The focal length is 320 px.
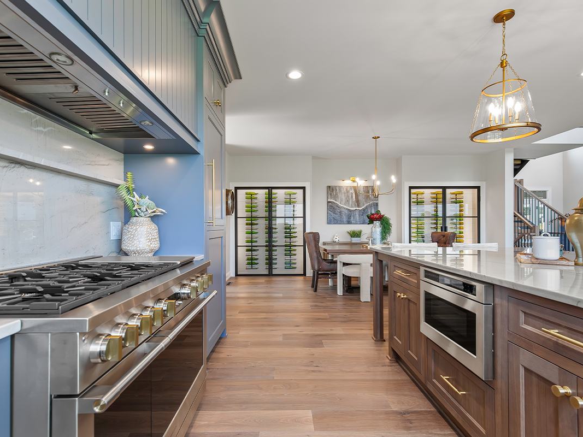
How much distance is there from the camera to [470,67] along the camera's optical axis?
3.03 meters

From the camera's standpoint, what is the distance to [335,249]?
5185mm

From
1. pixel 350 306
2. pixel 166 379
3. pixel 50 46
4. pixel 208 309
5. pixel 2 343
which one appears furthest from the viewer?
pixel 350 306

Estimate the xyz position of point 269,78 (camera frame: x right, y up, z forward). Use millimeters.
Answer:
(-222, 1400, 3220)

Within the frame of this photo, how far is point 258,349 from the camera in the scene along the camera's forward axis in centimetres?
276

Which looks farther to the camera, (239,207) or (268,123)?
(239,207)

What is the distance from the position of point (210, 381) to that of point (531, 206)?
711cm

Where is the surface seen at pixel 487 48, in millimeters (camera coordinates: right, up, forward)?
(1612, 1396, 2702)

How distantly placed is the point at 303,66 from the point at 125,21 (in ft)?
6.68

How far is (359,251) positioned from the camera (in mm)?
5066

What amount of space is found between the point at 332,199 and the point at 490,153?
3315 mm

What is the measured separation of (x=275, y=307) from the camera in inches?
166

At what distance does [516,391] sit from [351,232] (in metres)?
5.93

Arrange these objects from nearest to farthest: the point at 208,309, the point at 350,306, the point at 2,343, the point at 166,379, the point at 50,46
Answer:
the point at 2,343 → the point at 50,46 → the point at 166,379 → the point at 208,309 → the point at 350,306

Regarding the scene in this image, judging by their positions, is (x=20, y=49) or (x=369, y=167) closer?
(x=20, y=49)

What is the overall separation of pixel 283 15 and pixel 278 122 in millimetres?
2399

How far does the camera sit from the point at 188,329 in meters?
1.44

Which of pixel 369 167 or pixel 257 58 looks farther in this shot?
pixel 369 167

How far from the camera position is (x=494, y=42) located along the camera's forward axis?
8.57ft

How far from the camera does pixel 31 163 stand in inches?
54.9

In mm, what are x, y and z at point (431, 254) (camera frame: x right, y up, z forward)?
(983, -257, 2301)

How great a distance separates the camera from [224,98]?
122 inches

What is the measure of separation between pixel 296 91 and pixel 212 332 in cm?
261
